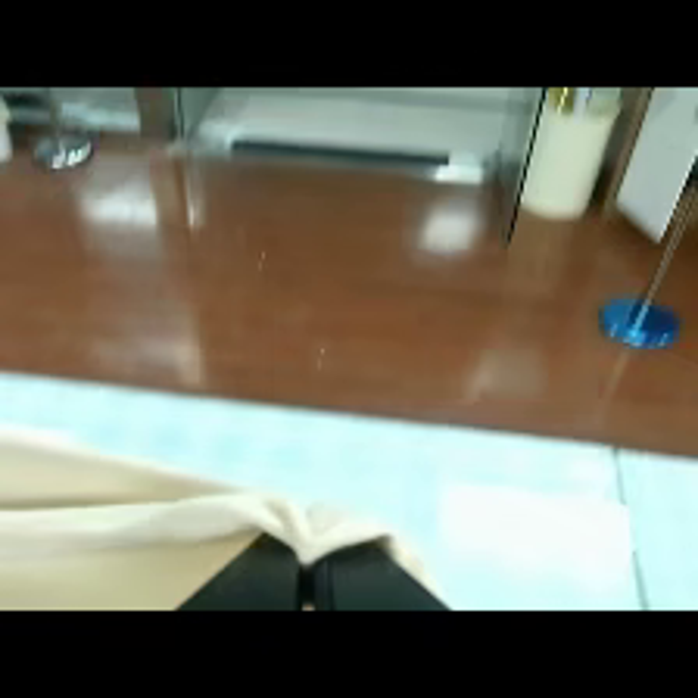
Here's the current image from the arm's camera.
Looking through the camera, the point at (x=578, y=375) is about 966 mm away.
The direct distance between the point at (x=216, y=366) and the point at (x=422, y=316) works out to 313 mm.
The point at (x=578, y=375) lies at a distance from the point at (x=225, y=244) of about 587 mm.
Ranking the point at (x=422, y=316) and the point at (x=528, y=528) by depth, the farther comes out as the point at (x=422, y=316).
